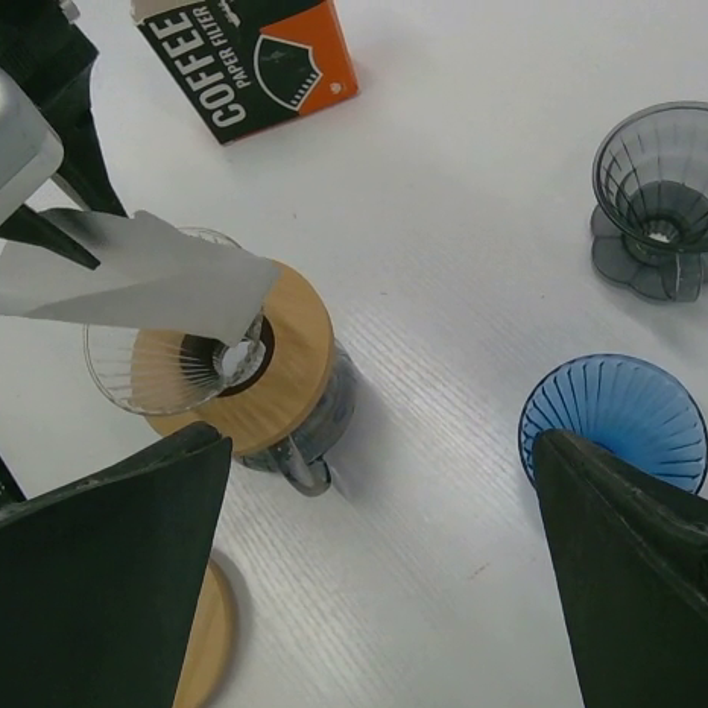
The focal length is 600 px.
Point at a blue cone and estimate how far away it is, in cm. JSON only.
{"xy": [614, 418], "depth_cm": 35.3}
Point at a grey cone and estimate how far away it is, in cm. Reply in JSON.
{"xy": [682, 190], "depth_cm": 39.7}
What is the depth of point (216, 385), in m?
0.338
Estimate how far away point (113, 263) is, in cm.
24.0
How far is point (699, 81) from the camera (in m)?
0.461
